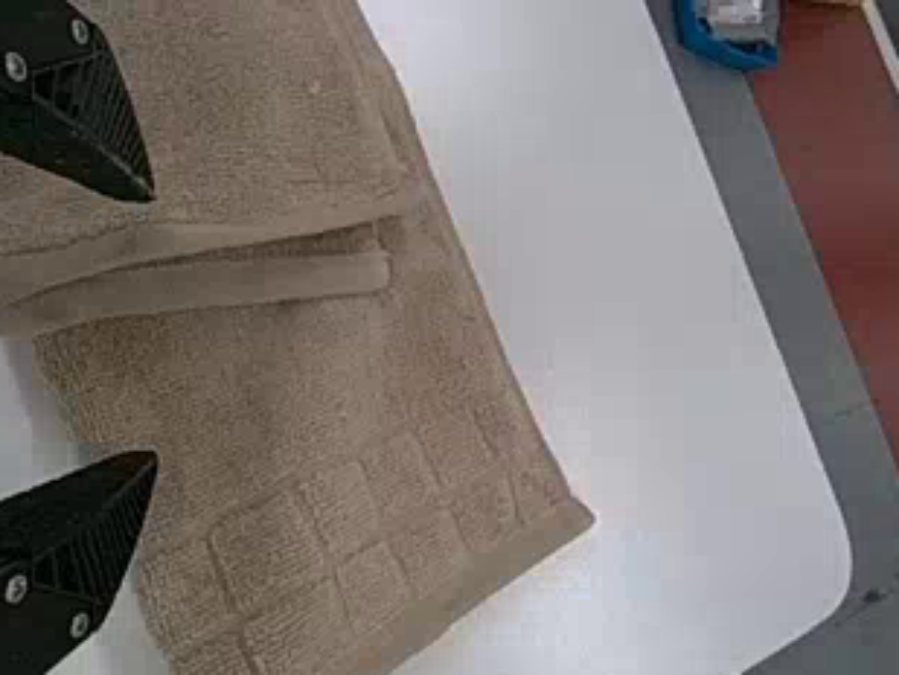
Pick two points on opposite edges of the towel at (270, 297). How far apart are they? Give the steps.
Actual size ≈ 17.2 cm
Endpoints: (61, 409), (443, 206)
Size in pixels = sqrt((443 - 61)^2 + (409 - 206)^2) = 433 px
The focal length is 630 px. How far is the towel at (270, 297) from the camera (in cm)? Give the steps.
Depth = focal length * actual size / size in pixels = 630 * 17.2 / 433 = 25.0 cm
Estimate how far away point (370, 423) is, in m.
0.248
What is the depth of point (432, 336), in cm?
26.7
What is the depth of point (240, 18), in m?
0.261
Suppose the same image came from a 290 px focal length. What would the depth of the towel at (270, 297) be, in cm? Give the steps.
Depth = focal length * actual size / size in pixels = 290 * 17.2 / 433 = 11.5 cm
